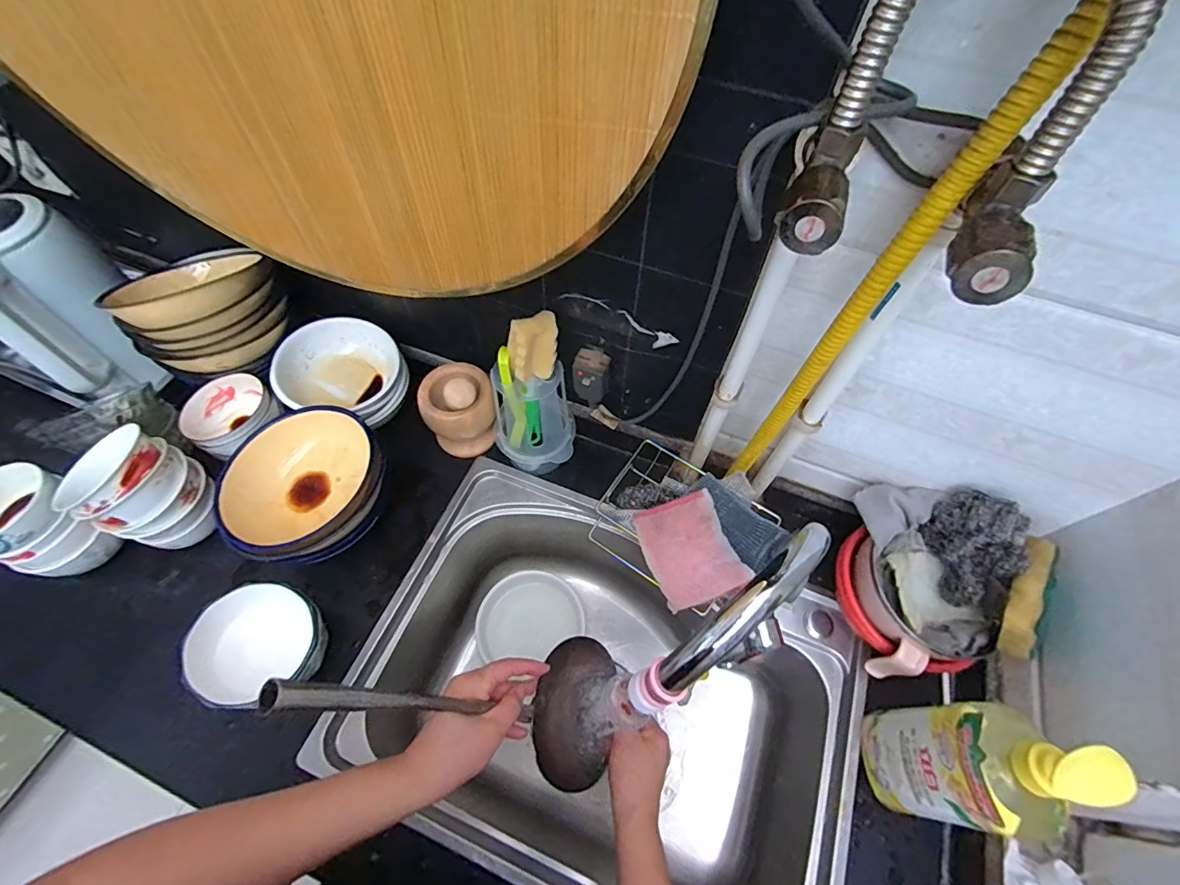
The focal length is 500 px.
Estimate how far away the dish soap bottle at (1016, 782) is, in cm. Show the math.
Opposite edges: (860, 730), (1130, 801)
Actual size: about 25.1 cm
Size in pixels = sqrt((1130 - 860)^2 + (801 - 730)^2) = 279 px
Depth = focal length * actual size / size in pixels = 500 * 25.1 / 279 = 45.0 cm
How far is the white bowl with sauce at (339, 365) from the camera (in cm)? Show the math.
Opposite edges: (269, 373), (409, 373)
Actual size: about 20.5 cm
Size in pixels = 409 - 269 = 140 px
Depth = focal length * actual size / size in pixels = 500 * 20.5 / 140 = 73.2 cm
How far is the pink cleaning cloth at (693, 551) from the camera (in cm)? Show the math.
Opposite edges: (664, 503), (715, 601)
Actual size: about 11.3 cm
Size in pixels = sqrt((715 - 664)^2 + (601 - 503)^2) = 110 px
Depth = focal length * actual size / size in pixels = 500 * 11.3 / 110 = 51.4 cm
